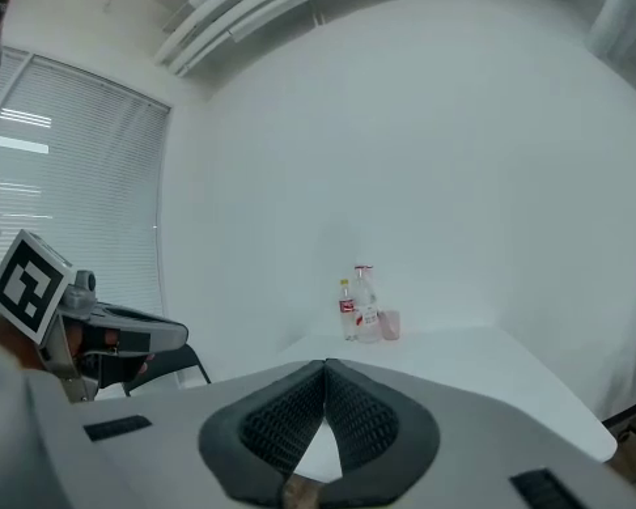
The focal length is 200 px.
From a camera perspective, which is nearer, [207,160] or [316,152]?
[316,152]

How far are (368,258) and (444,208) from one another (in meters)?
0.34

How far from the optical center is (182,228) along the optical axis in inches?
44.12

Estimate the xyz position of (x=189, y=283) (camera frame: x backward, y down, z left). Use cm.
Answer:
(-109.6, 17.0, 79.0)

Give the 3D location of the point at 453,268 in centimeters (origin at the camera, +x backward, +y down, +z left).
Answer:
(-62.6, 4.9, -48.9)

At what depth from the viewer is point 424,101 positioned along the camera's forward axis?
656mm

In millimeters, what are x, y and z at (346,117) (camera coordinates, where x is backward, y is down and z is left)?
(-804, -631, -122)

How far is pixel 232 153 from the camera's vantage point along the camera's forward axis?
3.613 feet

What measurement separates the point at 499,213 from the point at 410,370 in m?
0.63

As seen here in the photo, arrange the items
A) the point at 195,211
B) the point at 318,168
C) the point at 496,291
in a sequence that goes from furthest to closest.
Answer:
the point at 195,211
the point at 318,168
the point at 496,291

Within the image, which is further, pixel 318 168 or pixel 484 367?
pixel 318 168

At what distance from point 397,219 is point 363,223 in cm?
13.3

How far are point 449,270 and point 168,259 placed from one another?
1.44 m

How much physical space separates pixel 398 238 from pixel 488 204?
366 mm

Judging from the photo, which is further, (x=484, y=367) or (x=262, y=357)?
(x=262, y=357)

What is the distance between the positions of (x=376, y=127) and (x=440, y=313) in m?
0.80

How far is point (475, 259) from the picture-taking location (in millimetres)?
591

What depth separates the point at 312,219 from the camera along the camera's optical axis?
2.824ft

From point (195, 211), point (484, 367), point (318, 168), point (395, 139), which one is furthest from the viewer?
point (195, 211)

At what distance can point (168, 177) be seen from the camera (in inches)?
43.34

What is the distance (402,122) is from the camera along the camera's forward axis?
699mm

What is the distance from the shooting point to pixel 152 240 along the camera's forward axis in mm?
1012

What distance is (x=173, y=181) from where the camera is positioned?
3.751 ft
